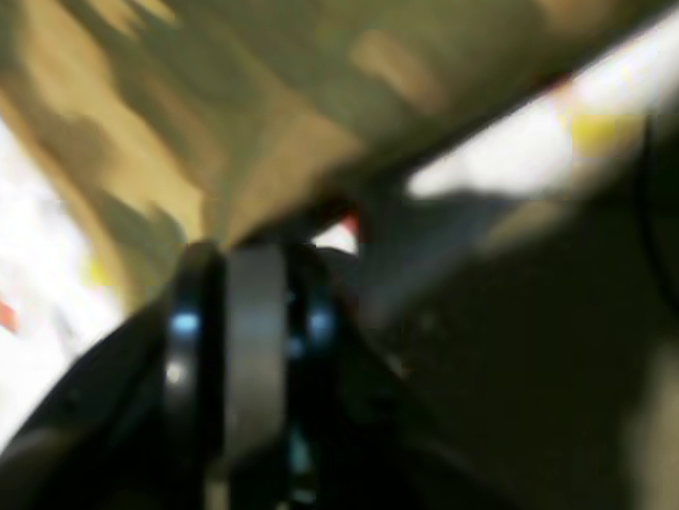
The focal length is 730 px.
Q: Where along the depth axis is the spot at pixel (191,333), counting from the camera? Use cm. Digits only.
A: 9.0
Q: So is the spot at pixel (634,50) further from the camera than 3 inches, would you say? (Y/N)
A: Y
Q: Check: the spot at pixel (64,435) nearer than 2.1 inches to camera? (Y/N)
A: N
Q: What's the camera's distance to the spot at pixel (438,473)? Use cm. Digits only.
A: 7.5
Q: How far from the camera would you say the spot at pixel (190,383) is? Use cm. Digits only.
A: 8.7
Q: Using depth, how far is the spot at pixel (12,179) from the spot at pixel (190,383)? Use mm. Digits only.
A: 128
